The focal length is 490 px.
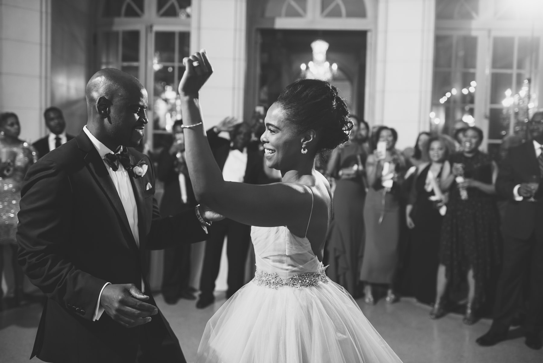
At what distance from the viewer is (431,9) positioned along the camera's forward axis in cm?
708

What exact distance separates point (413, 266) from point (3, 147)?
4.40 metres

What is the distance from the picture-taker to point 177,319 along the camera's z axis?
15.4ft

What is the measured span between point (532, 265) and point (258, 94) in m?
4.97

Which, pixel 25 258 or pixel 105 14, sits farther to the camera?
pixel 105 14

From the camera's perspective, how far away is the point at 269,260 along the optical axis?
6.05 ft

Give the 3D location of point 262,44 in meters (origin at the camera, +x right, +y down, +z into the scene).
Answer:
(-0.21, -3.24, 11.73)

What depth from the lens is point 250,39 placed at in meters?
7.86

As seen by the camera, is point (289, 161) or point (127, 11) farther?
point (127, 11)

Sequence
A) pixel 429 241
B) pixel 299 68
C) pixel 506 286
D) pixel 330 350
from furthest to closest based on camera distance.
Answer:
pixel 299 68 > pixel 429 241 > pixel 506 286 > pixel 330 350

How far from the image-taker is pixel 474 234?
4.80 metres

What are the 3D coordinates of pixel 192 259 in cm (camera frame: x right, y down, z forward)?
(-91, 90, 571)

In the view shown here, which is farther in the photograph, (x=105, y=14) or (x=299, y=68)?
(x=299, y=68)

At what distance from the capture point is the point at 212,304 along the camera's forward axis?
5230 millimetres

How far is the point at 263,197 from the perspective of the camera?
1.48m

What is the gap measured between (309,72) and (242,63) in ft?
5.81

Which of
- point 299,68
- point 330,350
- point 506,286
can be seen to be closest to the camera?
point 330,350

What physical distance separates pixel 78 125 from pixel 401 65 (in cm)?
524

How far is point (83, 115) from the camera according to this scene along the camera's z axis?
8.40 metres

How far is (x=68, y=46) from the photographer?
774 centimetres

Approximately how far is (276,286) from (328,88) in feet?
2.44

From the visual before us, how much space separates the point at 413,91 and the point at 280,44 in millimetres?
6501

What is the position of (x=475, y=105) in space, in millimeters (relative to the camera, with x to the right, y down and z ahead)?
(3192, -1187, 7738)
